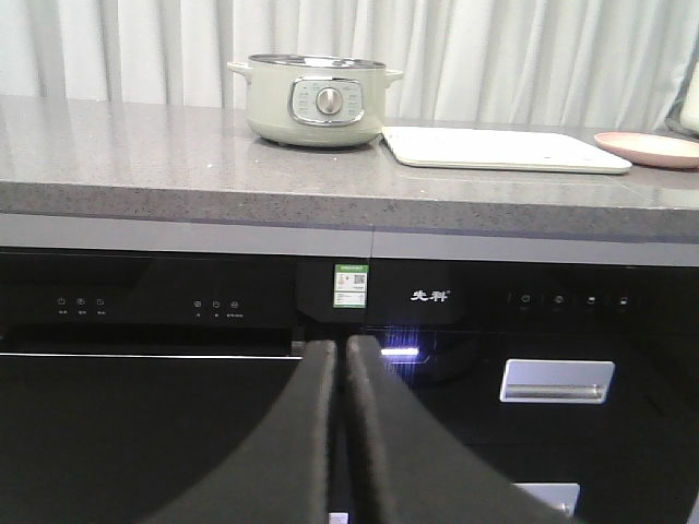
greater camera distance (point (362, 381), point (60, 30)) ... point (60, 30)
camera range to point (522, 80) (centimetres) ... 125.3
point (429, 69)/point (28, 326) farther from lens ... point (429, 69)
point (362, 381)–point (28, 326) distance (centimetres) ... 76.1
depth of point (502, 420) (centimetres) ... 83.3
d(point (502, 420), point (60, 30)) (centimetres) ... 118.7
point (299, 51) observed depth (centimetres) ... 120.4
